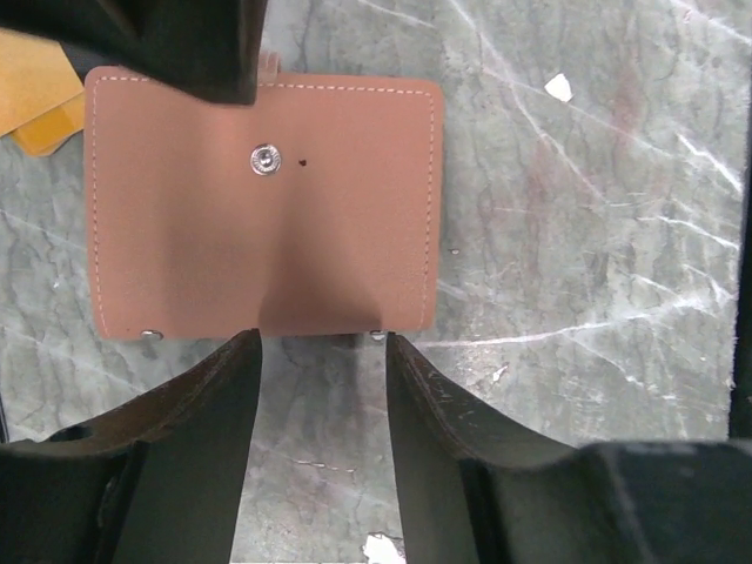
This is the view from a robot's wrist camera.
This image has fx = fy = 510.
Prompt: Find the true width of the card holder at (266,202). Answer in cm. Reply in plain English.
Response: Probably around 10.5 cm.

